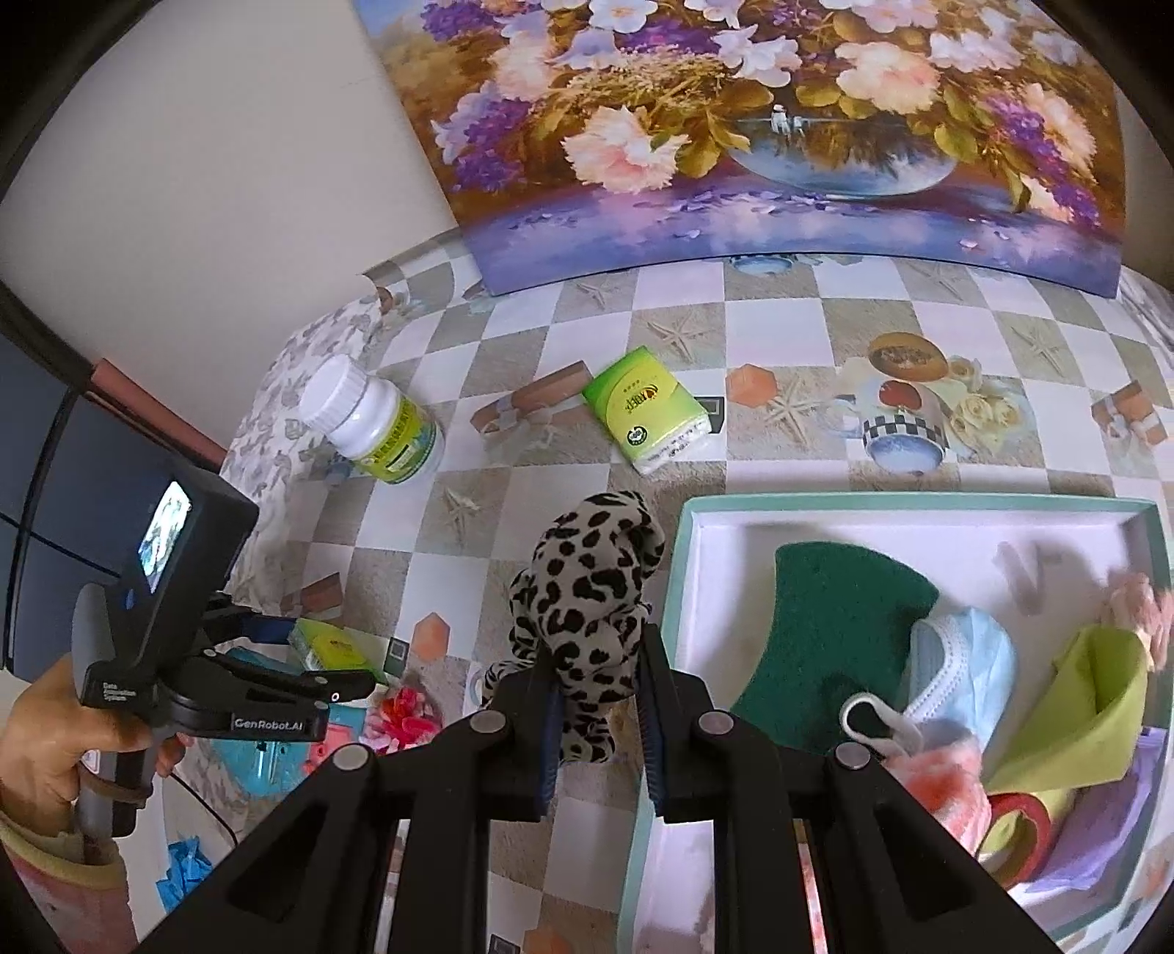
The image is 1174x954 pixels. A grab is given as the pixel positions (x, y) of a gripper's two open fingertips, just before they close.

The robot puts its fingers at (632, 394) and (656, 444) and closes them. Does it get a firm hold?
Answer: No

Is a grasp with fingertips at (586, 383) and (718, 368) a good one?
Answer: No

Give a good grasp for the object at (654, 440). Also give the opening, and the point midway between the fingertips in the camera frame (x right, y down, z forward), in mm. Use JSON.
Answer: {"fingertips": [[598, 451], [694, 383]], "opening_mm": 69, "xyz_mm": [30, -58, 254]}

